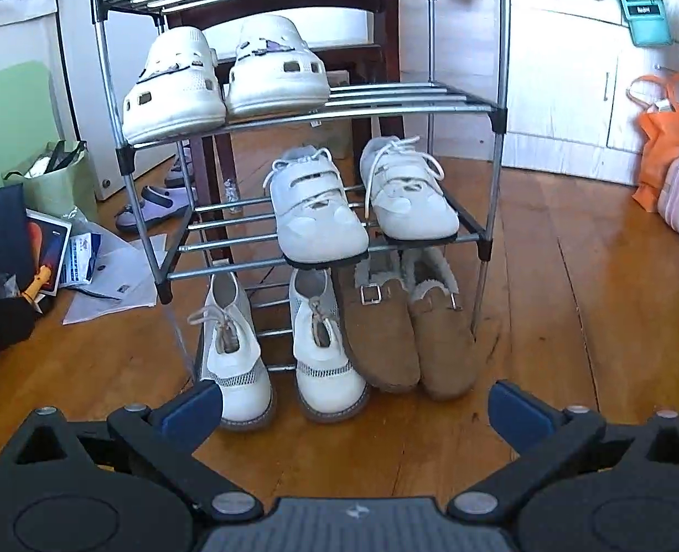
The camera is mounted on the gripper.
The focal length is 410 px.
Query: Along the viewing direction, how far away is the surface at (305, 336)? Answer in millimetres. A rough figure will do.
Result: 556
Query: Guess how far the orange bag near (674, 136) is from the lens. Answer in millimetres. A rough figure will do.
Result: 881
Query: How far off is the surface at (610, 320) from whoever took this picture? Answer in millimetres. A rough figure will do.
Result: 647
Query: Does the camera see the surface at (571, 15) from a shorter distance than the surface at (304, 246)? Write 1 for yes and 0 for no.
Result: 0
